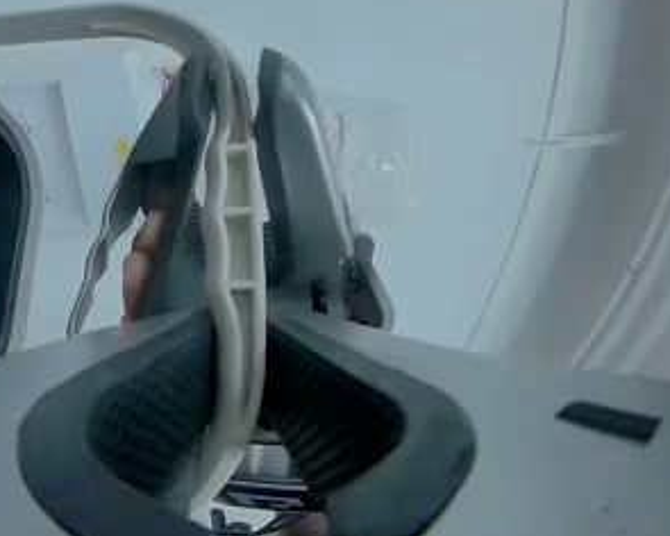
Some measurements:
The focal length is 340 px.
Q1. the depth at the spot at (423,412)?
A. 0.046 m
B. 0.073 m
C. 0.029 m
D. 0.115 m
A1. B

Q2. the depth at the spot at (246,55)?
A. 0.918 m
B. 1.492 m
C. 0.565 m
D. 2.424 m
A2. C

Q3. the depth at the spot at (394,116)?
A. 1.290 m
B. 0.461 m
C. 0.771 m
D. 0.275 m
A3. C

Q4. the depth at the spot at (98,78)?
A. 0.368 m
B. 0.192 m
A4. A

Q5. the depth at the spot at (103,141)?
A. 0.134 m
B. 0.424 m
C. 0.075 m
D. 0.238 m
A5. B

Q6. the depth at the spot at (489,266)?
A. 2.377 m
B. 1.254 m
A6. B

